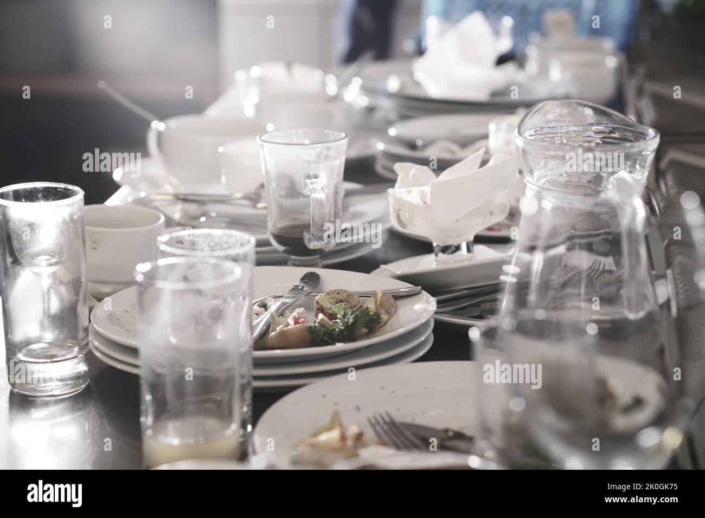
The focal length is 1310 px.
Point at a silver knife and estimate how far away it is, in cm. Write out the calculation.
Pixel: (359, 293)
Edges: (252, 302), (423, 289)
Size in pixels = √((423 − 252)² + (302 − 289)²) = 171 px
Actual size ≈ 13.3 cm
Depth = focal length × actual size ÷ size in pixels = 1310 × 13.3 ÷ 171 = 101.9 cm
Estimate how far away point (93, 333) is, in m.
0.967
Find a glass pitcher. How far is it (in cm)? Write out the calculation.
Pixel: (580, 306)
Edges: (577, 466), (583, 103)
Size in pixels = √((583 − 577)² + (466 − 103)²) = 363 px
Actual size ≈ 23.2 cm
Depth = focal length × actual size ÷ size in pixels = 1310 × 23.2 ÷ 363 = 83.7 cm
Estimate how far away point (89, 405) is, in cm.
89.1
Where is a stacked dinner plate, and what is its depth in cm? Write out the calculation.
Pixel: (287, 362)
Edges: (89, 334), (430, 328)
Size in pixels = √((430 − 89)² + (334 − 328)²) = 341 px
Actual size ≈ 24.7 cm
Depth = focal length × actual size ÷ size in pixels = 1310 × 24.7 ÷ 341 = 94.9 cm
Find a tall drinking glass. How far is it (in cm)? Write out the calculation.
Pixel: (245, 262)
Edges: (207, 228), (245, 450)
Size in pixels = √((245 − 207)² + (450 − 228)²) = 225 px
Actual size ≈ 14.4 cm
Depth = focal length × actual size ÷ size in pixels = 1310 × 14.4 ÷ 225 = 83.8 cm
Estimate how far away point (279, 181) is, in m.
1.147
